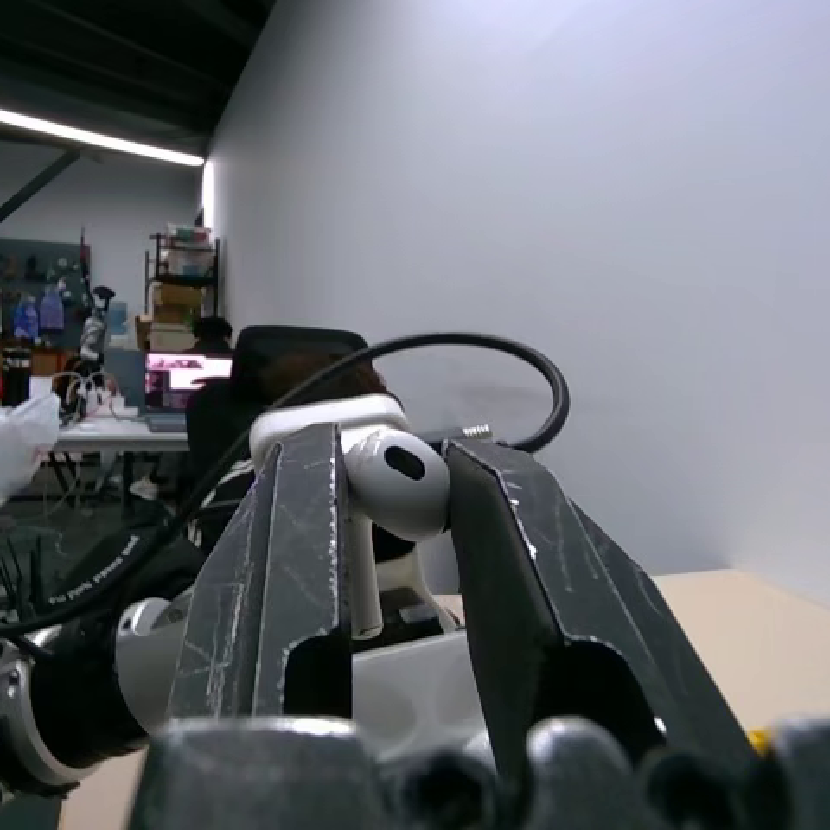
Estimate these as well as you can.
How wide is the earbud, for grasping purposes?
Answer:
13 millimeters
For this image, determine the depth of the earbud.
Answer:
97 millimeters
